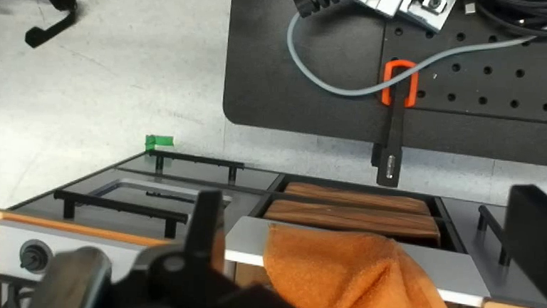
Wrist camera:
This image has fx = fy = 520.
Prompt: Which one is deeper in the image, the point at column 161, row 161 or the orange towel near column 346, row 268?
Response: the point at column 161, row 161

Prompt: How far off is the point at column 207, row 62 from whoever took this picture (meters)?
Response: 1.216 meters

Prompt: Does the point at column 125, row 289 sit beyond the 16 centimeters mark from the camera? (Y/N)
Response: N

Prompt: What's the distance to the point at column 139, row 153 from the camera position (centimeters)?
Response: 129.4 centimeters

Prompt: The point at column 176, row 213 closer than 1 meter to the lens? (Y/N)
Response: Y

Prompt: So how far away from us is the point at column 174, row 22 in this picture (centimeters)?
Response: 120.9 centimeters

